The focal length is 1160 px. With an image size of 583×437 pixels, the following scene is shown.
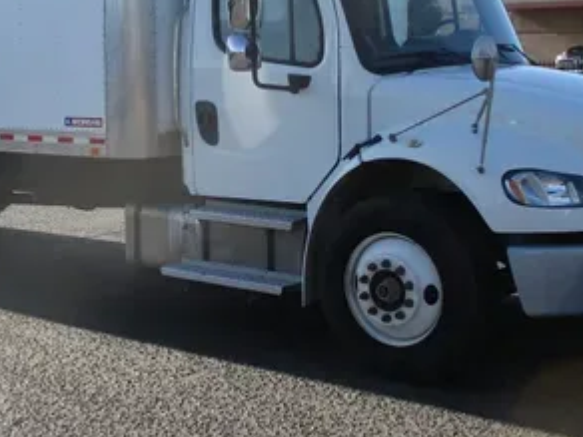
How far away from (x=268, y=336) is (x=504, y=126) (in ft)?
7.33

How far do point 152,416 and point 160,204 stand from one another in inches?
85.2

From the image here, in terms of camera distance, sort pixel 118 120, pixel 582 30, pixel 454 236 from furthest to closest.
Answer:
pixel 582 30, pixel 118 120, pixel 454 236

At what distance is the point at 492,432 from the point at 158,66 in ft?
10.6

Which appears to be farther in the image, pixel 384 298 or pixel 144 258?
pixel 144 258

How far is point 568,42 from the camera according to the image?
175 feet

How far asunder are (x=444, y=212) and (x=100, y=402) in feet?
6.76

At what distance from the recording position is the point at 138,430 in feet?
18.2

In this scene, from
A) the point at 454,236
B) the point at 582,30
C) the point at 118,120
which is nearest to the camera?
the point at 454,236

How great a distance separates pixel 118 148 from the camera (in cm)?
745

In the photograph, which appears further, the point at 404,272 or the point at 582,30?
the point at 582,30

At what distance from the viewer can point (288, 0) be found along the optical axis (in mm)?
6905

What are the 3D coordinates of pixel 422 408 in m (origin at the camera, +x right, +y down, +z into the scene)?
(0.64, 0.93, 5.99)

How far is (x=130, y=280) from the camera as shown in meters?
9.43

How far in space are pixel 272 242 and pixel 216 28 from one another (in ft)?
4.54

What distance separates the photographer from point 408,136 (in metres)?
6.37

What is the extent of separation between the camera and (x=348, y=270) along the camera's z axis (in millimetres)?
6556

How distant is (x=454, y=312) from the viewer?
6154 mm

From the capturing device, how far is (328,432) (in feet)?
18.3

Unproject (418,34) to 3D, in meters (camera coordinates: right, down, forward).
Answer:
(0.75, -1.09, 6.96)

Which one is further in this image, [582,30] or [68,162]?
[582,30]

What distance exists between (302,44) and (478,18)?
3.91ft

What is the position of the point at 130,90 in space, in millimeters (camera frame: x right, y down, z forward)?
(-1031, -821, 7395)
